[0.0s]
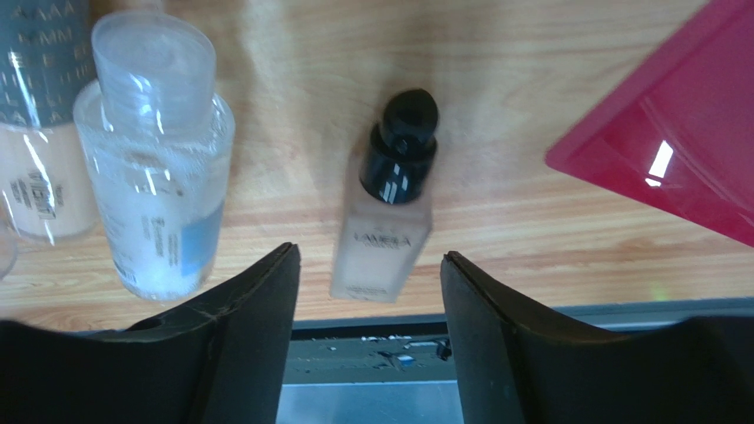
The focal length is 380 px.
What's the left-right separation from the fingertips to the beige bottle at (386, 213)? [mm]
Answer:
right by 6 mm
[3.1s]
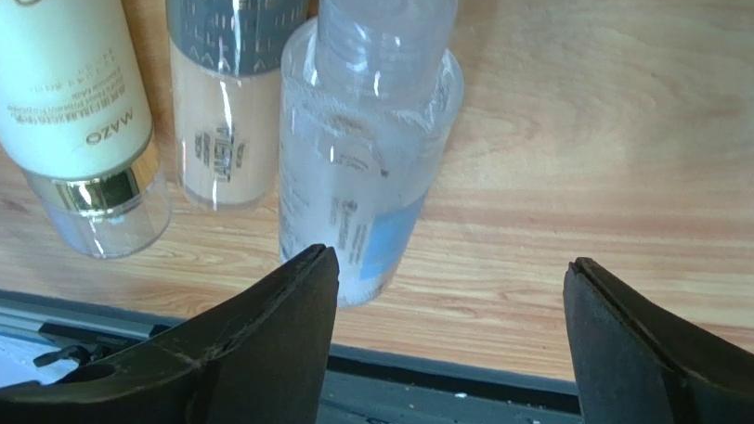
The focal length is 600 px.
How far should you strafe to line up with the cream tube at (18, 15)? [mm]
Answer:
left by 96 mm
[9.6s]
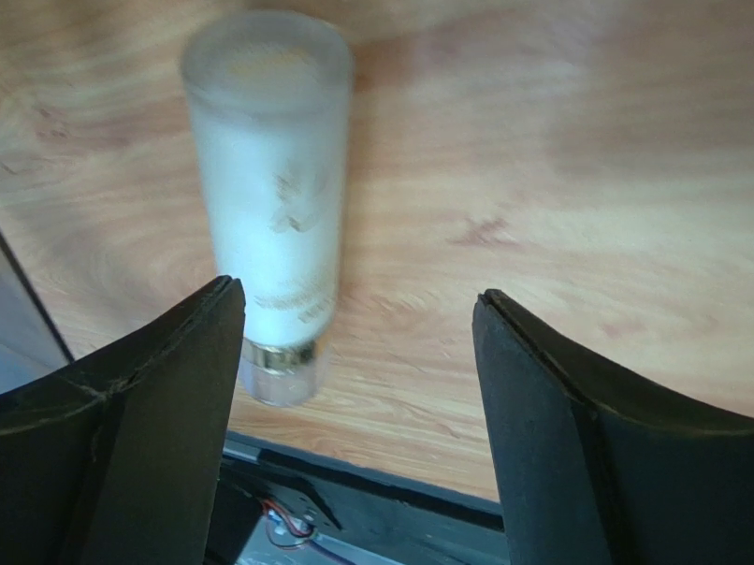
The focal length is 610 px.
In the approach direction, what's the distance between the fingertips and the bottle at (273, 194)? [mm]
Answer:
about 29 mm
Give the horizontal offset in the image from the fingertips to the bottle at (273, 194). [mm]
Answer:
left by 22 mm
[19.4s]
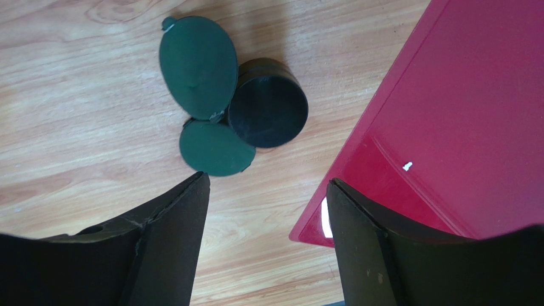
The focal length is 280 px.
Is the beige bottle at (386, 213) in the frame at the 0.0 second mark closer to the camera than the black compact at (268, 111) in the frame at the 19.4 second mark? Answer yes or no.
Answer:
yes
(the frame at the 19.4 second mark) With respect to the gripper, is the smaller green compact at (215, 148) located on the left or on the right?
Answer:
left
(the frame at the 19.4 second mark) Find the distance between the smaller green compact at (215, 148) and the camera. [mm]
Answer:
about 191 mm
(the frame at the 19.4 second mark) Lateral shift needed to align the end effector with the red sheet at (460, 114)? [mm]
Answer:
right by 146 mm
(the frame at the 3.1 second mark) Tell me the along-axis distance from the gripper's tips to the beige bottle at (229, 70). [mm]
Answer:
about 30 mm
